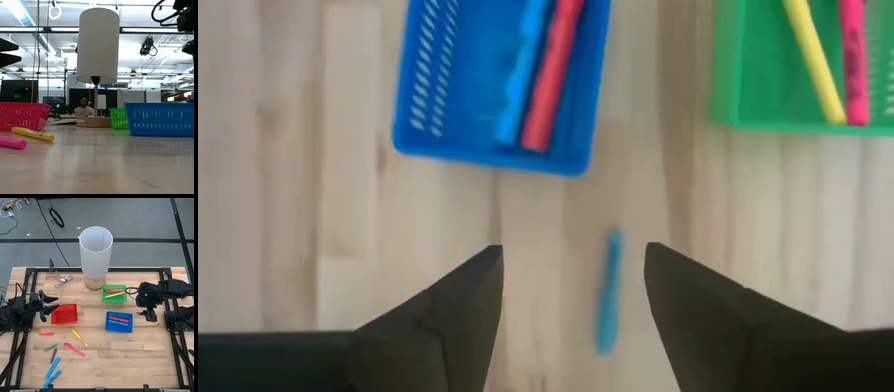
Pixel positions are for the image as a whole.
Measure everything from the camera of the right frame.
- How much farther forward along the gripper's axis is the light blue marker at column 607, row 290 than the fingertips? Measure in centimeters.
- roughly 12.0cm
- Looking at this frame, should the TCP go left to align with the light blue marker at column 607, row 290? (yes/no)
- no
